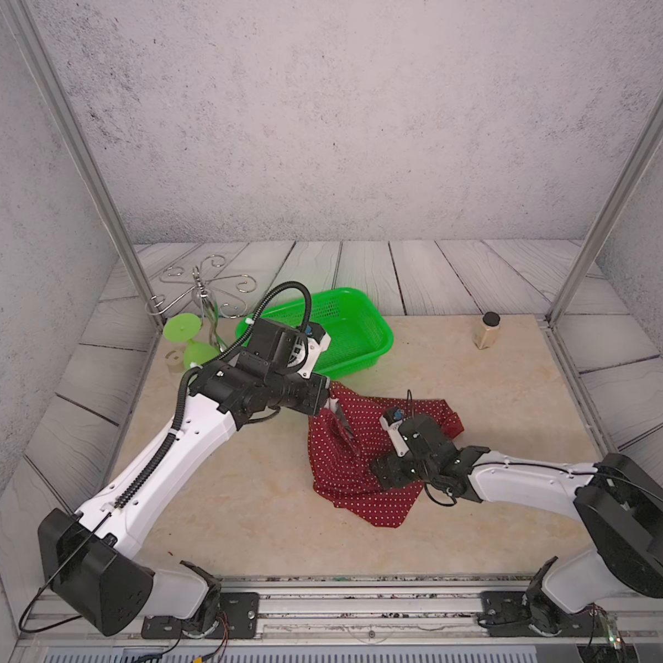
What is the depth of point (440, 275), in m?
1.171
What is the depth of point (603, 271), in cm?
105.1
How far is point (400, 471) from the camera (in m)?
0.806
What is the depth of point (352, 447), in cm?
82.9
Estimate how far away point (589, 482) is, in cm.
48.7
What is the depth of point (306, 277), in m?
1.173
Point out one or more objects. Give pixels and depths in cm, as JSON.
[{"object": "small spice jar black lid", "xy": [484, 339], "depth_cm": 112.4}, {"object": "small clear glass cup", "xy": [175, 363], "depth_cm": 99.9}]
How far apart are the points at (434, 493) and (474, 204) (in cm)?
68.0
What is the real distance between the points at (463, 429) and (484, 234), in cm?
49.8
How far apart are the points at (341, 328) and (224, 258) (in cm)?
39.5
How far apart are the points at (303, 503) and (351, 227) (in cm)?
66.6
